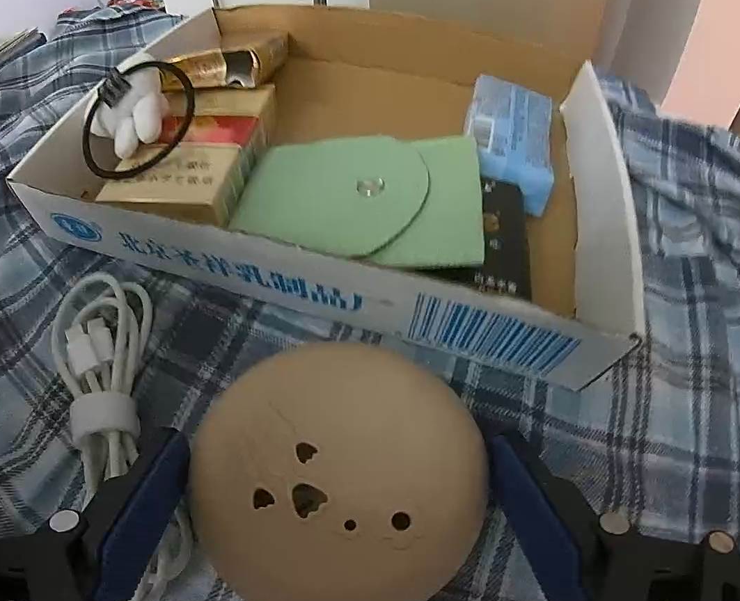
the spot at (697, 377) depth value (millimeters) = 137
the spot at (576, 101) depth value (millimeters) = 200
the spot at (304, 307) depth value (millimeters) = 140
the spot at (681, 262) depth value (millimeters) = 168
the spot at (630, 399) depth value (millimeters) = 132
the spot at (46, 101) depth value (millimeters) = 204
